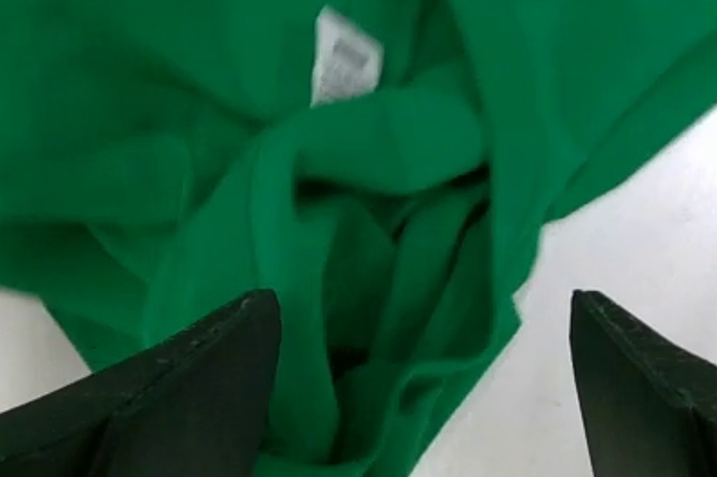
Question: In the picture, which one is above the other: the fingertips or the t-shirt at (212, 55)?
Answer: the t-shirt at (212, 55)

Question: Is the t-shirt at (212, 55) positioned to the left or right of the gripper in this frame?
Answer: left

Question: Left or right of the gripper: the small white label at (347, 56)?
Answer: left

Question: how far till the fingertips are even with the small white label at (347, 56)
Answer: 111 mm

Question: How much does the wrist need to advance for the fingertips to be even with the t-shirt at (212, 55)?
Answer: 109 mm

